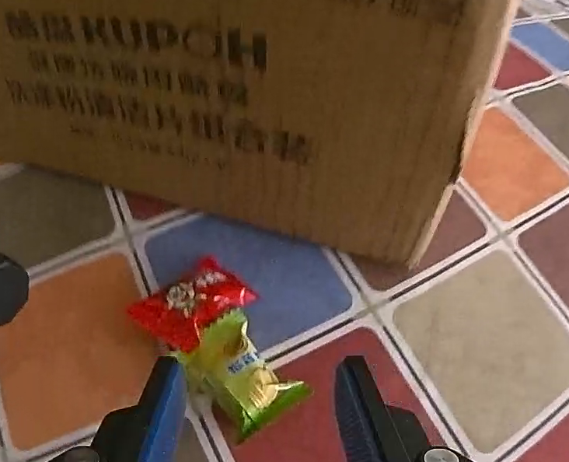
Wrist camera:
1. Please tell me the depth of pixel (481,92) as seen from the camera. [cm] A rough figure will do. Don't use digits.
twelve centimetres
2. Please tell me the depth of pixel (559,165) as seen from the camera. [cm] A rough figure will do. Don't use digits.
twenty-four centimetres
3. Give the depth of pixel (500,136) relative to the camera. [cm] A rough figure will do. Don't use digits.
twenty-five centimetres
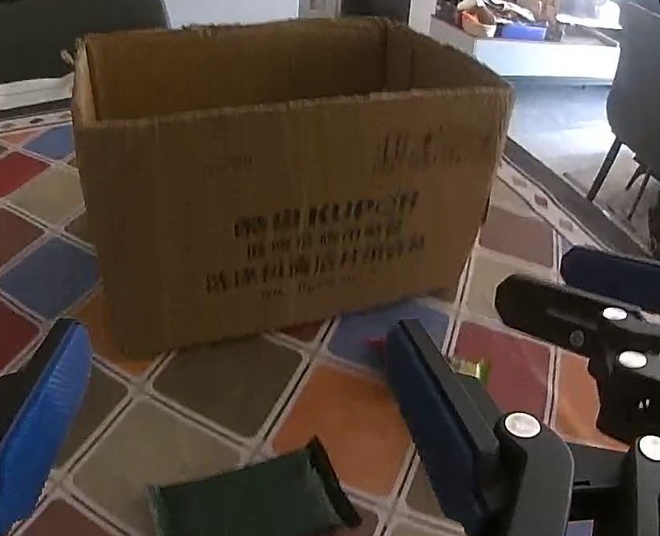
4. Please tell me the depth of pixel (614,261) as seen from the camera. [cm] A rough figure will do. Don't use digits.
seventeen centimetres
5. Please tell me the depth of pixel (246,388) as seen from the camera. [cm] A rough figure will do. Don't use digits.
twenty-eight centimetres
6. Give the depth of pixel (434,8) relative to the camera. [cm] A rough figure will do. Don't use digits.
two hundred forty-two centimetres
